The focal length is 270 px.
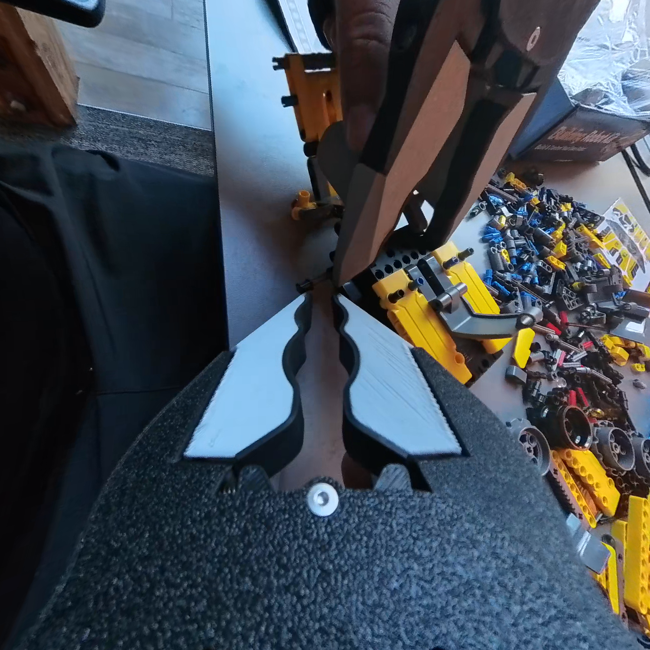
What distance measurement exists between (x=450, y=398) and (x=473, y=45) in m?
0.113

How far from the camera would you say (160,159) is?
2.830ft

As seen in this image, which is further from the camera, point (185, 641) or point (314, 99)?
point (314, 99)

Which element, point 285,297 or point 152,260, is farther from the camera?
point 152,260

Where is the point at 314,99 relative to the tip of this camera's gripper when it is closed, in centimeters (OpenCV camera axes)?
(-0.5, -10.2, -1.2)

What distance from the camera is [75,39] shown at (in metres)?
0.865

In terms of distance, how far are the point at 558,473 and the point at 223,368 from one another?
23.6cm

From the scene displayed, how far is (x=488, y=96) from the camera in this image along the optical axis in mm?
128

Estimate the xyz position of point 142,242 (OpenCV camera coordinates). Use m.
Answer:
(-0.150, -0.068, 0.224)

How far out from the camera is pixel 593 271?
280 millimetres

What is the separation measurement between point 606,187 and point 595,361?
0.279 m

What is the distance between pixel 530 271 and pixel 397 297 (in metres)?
0.176

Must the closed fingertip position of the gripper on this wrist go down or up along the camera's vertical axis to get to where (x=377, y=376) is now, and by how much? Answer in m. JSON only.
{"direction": "down", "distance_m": 0.030}

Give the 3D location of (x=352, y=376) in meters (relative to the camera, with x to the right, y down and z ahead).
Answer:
(0.009, 0.017, 0.091)

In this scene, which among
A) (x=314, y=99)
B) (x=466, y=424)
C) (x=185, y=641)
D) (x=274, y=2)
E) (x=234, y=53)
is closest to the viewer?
(x=185, y=641)

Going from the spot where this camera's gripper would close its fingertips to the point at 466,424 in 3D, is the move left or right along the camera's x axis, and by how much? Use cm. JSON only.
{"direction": "right", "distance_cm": 3.7}

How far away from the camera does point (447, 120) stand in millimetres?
104

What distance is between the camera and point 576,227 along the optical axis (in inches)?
11.91

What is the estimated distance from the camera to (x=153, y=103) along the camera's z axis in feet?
2.955

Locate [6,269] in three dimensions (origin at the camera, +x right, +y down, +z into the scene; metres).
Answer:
(-0.187, -0.032, 0.160)

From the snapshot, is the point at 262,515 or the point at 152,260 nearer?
the point at 262,515

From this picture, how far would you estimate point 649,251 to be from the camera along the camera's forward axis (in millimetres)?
356

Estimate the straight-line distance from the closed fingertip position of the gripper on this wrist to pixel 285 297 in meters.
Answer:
0.025

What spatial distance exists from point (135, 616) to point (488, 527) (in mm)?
57

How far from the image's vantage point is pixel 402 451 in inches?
2.53

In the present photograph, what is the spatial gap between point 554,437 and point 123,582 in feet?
0.812

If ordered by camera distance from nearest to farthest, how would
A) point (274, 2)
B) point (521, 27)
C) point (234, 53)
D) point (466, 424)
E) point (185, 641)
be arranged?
1. point (185, 641)
2. point (466, 424)
3. point (521, 27)
4. point (234, 53)
5. point (274, 2)
